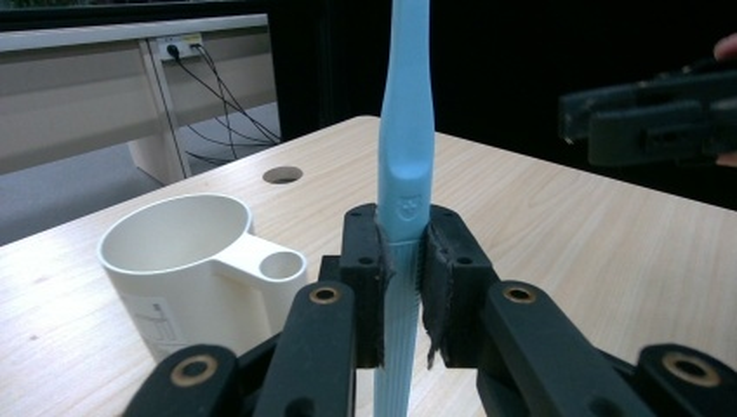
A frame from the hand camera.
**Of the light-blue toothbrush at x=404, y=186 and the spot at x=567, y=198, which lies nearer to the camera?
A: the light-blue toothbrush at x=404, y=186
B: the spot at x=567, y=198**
A

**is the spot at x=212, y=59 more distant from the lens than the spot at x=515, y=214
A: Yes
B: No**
A

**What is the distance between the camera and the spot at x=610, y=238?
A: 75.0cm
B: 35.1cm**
B

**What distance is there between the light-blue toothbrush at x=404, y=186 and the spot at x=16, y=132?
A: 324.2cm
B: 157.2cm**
B

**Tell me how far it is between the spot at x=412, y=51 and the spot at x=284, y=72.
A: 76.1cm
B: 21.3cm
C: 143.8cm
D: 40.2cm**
C

